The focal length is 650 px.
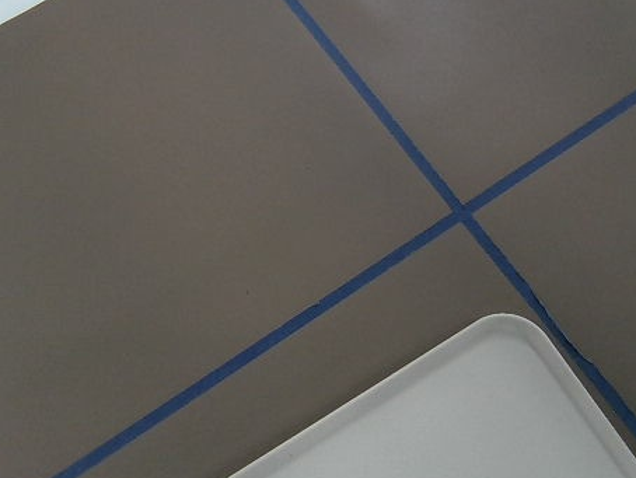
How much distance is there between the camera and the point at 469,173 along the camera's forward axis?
51.3cm

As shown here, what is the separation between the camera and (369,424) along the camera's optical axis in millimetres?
455

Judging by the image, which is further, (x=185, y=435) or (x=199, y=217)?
(x=199, y=217)

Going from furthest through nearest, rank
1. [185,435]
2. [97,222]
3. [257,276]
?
[97,222], [257,276], [185,435]

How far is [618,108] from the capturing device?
1.695 feet

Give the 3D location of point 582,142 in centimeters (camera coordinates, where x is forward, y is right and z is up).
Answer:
(51.0, 21.2, 7.8)

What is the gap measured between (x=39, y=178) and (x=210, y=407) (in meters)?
0.246

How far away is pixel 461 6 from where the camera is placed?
1.870 ft

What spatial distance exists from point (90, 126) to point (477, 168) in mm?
330

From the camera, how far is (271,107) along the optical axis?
0.557 metres

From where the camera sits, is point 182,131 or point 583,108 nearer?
point 583,108

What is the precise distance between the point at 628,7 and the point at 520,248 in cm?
24.8

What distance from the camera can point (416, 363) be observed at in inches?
18.21

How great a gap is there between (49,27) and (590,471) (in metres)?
0.585

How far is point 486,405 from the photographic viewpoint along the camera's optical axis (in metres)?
0.450

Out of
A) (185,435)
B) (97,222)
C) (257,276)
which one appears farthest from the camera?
(97,222)

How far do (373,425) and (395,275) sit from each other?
11.0 centimetres

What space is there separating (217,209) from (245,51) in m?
0.153

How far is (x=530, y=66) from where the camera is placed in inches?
21.28

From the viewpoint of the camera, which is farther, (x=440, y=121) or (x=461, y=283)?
(x=440, y=121)

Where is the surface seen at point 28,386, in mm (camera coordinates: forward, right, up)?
(498, -213, -108)

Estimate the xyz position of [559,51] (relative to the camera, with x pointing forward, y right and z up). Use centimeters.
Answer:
(54.2, 20.6, 16.1)

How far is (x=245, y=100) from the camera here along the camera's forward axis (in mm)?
563
